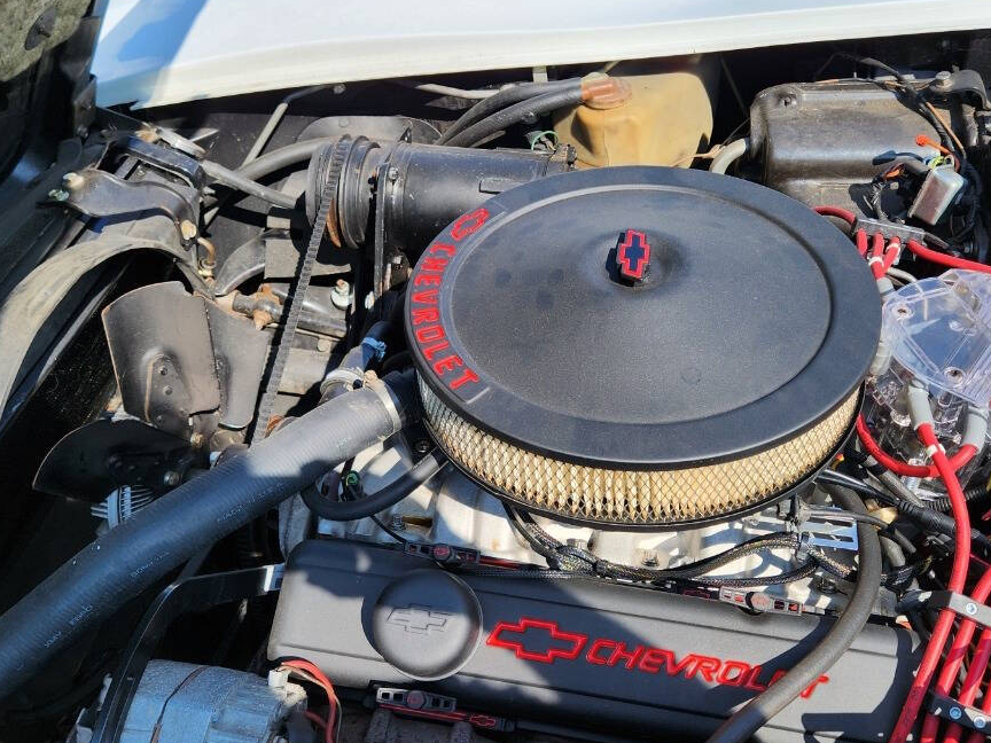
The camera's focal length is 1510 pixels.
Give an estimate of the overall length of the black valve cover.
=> approx. 45.7 cm
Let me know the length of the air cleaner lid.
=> approx. 33.5 cm
